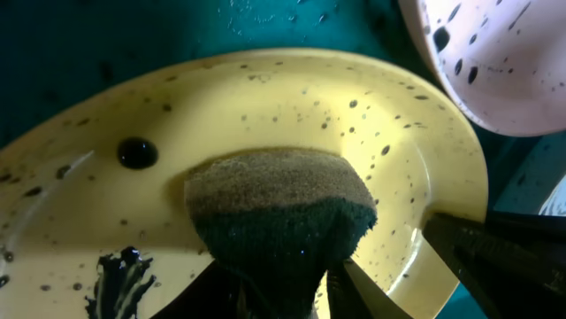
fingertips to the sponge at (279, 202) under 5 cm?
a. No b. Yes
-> b.
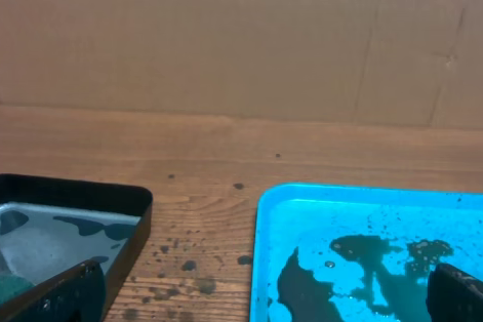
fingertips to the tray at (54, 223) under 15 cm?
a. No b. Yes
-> a.
